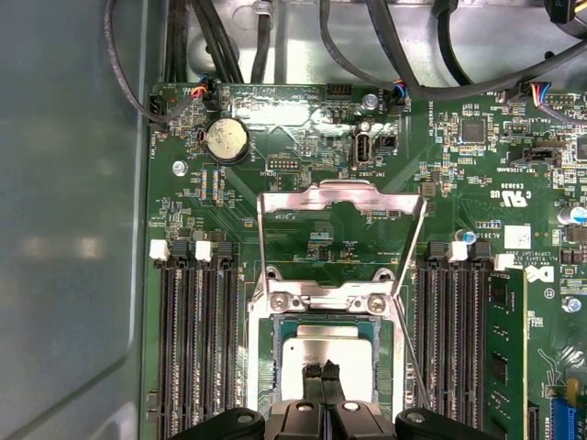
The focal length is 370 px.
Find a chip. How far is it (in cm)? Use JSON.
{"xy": [471, 128], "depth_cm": 18.1}
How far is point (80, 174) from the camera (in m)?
0.130
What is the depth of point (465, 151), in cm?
18.1
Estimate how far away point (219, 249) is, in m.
0.162
